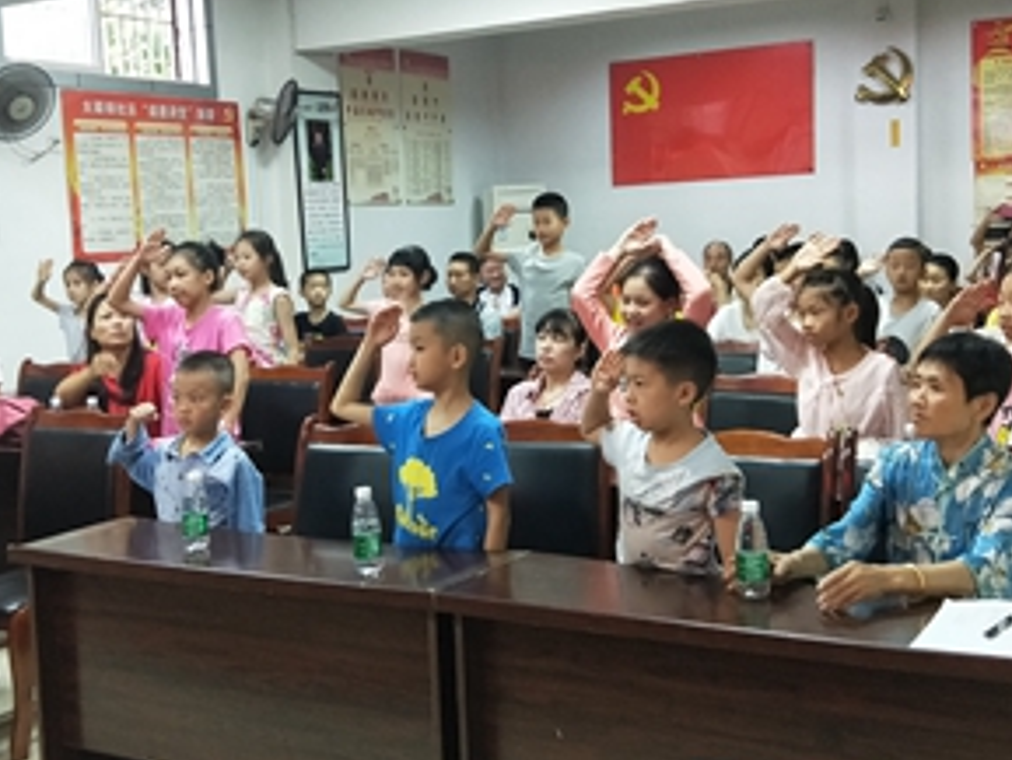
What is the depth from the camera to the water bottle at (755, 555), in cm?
240.4
